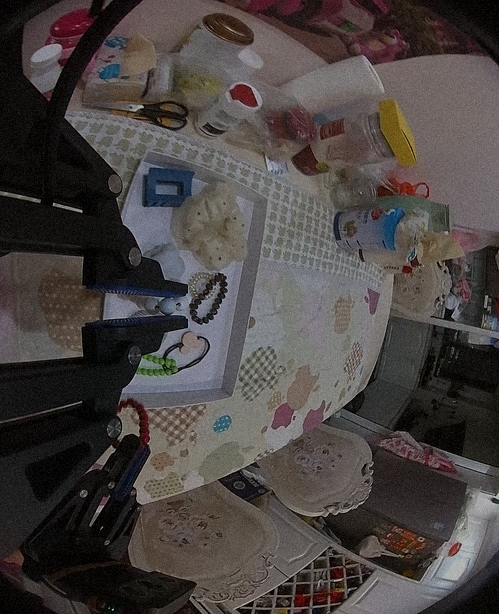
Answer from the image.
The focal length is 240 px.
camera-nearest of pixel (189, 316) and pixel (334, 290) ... pixel (189, 316)
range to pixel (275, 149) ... 34.7cm
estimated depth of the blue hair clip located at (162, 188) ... 28.4cm
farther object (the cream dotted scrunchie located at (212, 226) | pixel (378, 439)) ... pixel (378, 439)
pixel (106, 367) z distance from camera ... 6.6cm
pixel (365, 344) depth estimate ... 75.5cm
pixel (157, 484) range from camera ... 34.7cm
